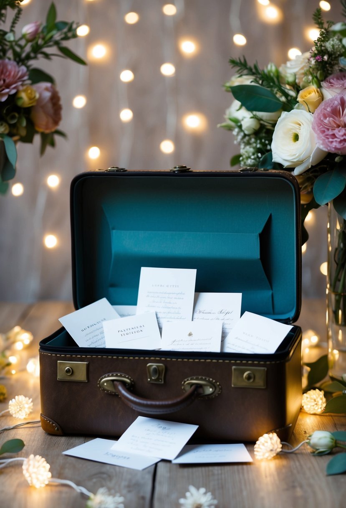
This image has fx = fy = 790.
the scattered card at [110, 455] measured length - 5.1 inches.
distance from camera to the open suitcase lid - 51.3 inches.
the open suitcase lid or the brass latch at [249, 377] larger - The open suitcase lid.
